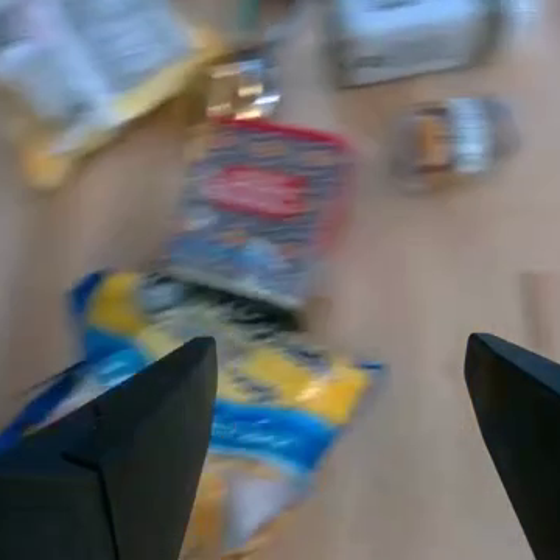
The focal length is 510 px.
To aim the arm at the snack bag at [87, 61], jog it 12.1 cm to the left and 6.8 cm up.
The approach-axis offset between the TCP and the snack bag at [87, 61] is 17.9 cm.
